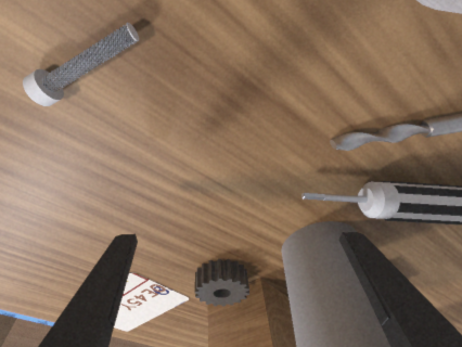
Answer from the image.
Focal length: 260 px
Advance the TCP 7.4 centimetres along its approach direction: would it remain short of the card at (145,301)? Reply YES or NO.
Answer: NO
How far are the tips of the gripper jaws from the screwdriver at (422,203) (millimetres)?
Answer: 86 millimetres
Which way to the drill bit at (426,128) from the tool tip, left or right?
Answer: right
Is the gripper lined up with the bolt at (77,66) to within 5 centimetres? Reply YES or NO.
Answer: NO
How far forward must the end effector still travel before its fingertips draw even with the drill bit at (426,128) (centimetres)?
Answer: 2.7 centimetres
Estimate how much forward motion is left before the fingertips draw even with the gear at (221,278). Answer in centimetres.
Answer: 2.1 centimetres
